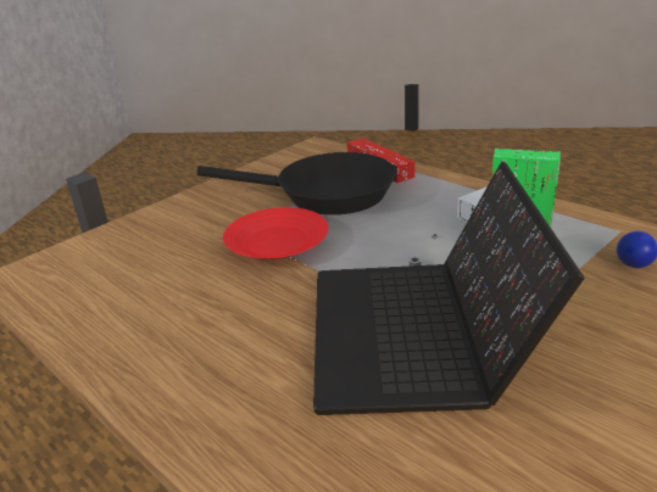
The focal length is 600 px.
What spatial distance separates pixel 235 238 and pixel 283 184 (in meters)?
0.196

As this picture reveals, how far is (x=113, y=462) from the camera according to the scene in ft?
6.105

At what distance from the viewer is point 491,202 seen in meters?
0.853

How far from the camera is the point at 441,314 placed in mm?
839

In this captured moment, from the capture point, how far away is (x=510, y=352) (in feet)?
2.231

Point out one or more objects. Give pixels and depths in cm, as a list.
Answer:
- ball (638, 249): 90.0 cm
- pan (324, 180): 128.6 cm
- plate (276, 233): 109.4 cm
- laptop (444, 316): 83.5 cm

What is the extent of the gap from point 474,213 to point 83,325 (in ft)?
2.000

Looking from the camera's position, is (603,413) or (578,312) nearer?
(603,413)

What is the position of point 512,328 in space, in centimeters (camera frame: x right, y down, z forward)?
(21.0, 9.4, 69.2)

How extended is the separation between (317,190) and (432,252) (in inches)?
13.09

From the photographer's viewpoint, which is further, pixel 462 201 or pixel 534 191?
pixel 462 201

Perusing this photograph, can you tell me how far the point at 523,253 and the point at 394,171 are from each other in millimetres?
522

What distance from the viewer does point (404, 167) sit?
125.1 centimetres

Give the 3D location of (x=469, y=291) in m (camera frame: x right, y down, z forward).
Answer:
(0.194, 0.063, 0.830)

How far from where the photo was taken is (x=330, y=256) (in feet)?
3.341

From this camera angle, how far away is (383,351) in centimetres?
77.7

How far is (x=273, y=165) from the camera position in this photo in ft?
4.584
